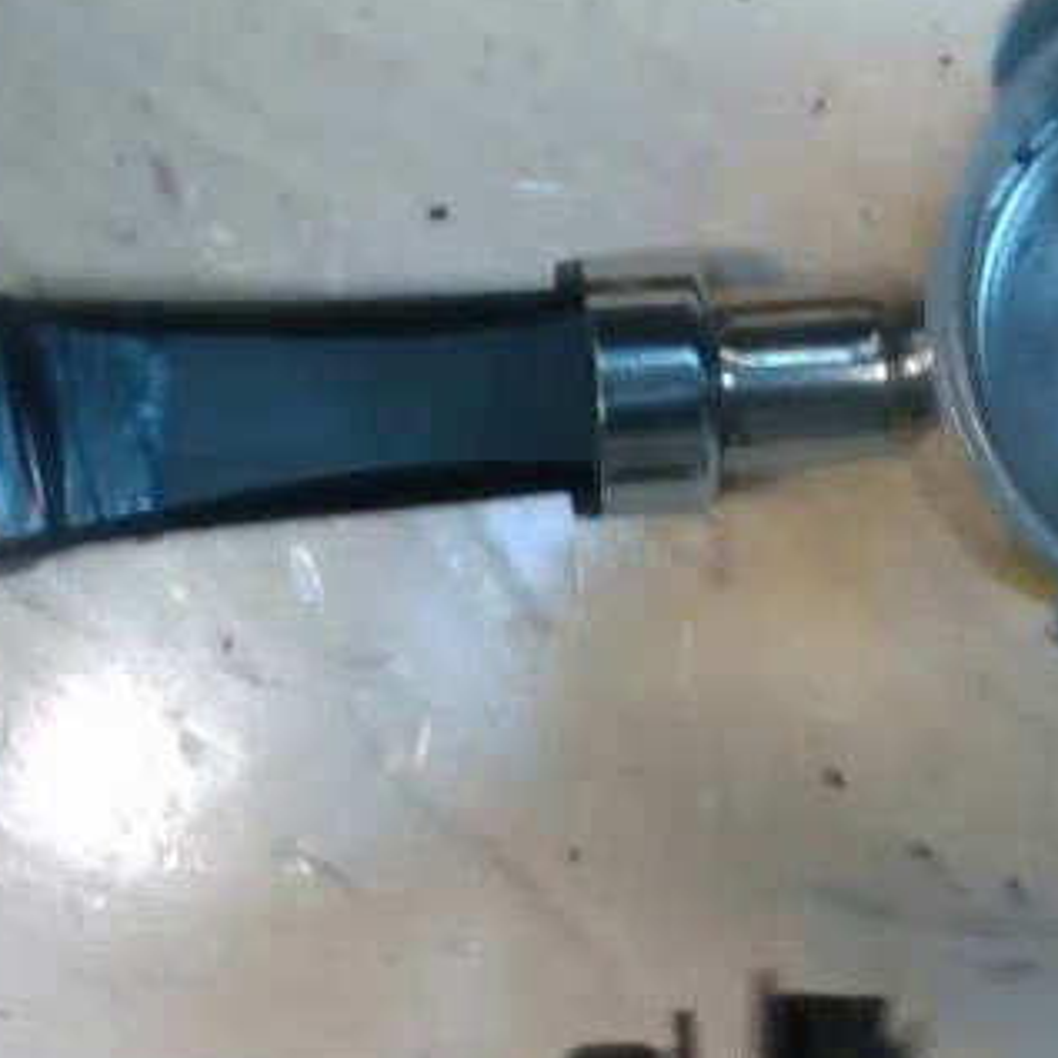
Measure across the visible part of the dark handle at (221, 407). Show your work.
Real span ≈ 2.1 cm
Opposite edges: (214, 306), (230, 519)
Apparent span = √((230 - 214)² + (519 - 306)²) = 214 px
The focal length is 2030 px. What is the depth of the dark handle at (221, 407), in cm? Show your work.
Distance = focal length · real span / apparent span = 2030 · 2.1 / 214 = 19.9 cm
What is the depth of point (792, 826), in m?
0.227
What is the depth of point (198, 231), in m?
0.220
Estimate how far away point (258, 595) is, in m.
0.226
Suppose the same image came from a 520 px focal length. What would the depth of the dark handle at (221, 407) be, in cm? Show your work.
Distance = focal length · real span / apparent span = 520 · 2.1 / 214 = 5.1 cm
